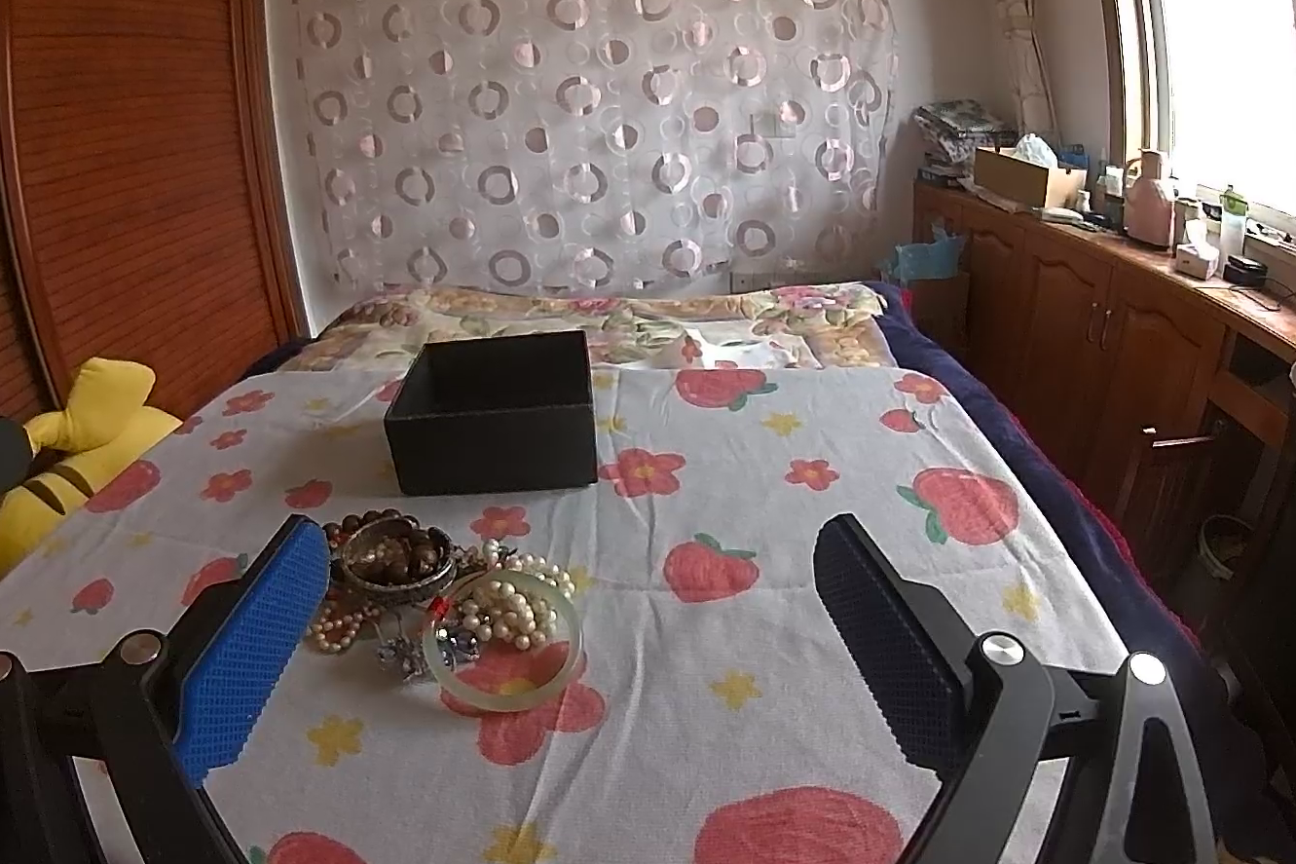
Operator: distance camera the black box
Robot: 34.6 cm
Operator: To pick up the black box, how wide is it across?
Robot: 12.5 cm
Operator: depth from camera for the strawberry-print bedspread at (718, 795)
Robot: 17.1 cm
